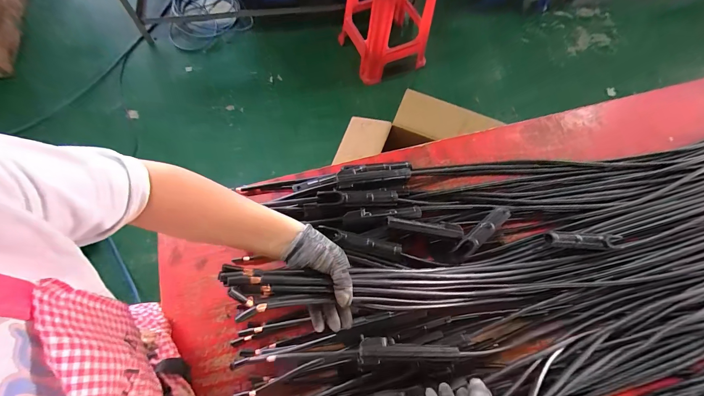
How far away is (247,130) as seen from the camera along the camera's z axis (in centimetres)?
156.8

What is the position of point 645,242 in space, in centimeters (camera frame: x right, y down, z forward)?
(60.2, 9.1, 61.7)

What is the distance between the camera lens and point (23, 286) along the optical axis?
220 mm

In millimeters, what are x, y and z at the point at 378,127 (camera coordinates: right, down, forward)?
(99, -266, 1139)

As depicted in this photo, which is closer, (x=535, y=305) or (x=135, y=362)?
(x=135, y=362)

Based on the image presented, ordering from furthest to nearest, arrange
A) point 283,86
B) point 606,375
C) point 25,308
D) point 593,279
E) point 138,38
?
point 138,38 → point 283,86 → point 593,279 → point 606,375 → point 25,308

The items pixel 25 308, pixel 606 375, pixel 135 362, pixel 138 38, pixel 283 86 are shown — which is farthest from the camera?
pixel 138 38

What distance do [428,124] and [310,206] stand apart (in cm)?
69.9

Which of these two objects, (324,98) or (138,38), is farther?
(138,38)

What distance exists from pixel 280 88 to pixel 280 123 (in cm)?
18.6

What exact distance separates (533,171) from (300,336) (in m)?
0.593

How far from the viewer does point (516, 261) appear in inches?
23.23

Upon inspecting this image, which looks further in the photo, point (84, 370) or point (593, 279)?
point (593, 279)

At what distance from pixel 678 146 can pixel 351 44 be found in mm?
1289

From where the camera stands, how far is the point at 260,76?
5.286 ft

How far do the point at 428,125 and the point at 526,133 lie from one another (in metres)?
0.435

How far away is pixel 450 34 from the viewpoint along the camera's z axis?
1.599 metres

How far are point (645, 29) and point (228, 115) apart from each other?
7.529 feet

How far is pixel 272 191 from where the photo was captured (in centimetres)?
63.9

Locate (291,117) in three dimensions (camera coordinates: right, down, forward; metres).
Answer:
(-0.323, -0.422, 1.589)

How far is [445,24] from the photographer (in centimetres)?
160.1

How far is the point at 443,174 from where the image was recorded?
66.1 cm

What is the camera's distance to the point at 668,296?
1.898ft
